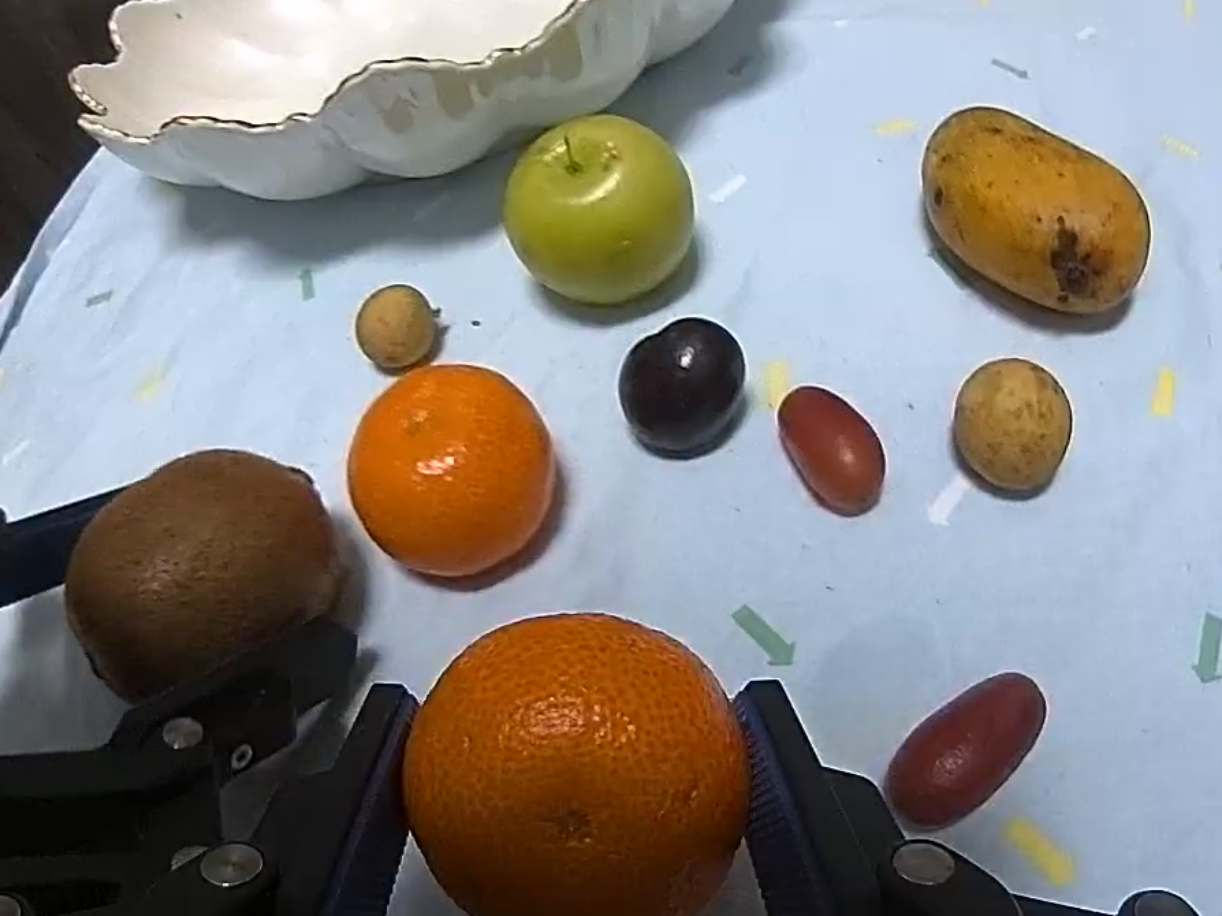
Judging sizes from this photo as if everything were the same distance away, would you underestimate or overestimate the size of the green apple relative to the orange near (x=572, y=766)?
Answer:
underestimate
Knock the green apple into the small tan fruit near (x=397, y=327): which way does the small tan fruit near (x=397, y=327) go on camera, left or right?
Answer:
left
Which direction, right or left as seen by the camera, moves the small tan fruit near (x=397, y=327) horizontally farther from the green apple?
Answer:
left
Someone ordered these by distance from the lens, farthest first: the green apple, then the orange near (x=572, y=766). Is that correct or wrong?
Answer:
correct
